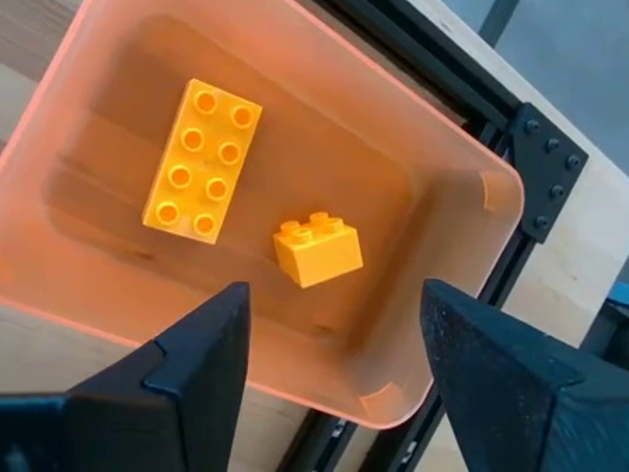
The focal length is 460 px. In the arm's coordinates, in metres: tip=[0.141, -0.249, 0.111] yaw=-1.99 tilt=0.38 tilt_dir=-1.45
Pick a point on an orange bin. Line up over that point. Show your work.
Orange bin: at (30, 268)
Spot straight below the gripper: (237, 217)
Error right in the image ≈ -0.083 m
Error up in the image ≈ -0.008 m
Image right, in the arm's axes = (cos(yaw), sin(yaw)) = (cos(-1.99), sin(-1.99)) = (-0.407, -0.913)
Image up, in the arm's axes = (-sin(yaw), cos(yaw)) = (0.913, -0.407)
Move = error right * image right + error up * image up = -0.083 * (-0.407, -0.913) + (-0.008) * (0.913, -0.407) = (0.026, 0.079) m
Target = tip + move = (0.141, -0.249) + (0.026, 0.079) = (0.167, -0.170) m
Length of the move = sqrt(0.026^2 + 0.079^2) = 0.083 m
Lined up before moving (within 0.02 m)? 0.083 >= 0.02, so no
